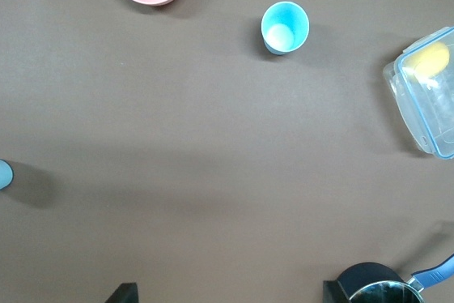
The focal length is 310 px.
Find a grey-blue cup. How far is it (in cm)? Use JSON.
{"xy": [0, 175], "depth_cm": 55.9}
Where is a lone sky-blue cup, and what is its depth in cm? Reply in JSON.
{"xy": [284, 27], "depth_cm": 55.1}
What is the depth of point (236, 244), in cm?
63.7
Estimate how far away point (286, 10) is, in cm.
51.6
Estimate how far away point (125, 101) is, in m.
0.582
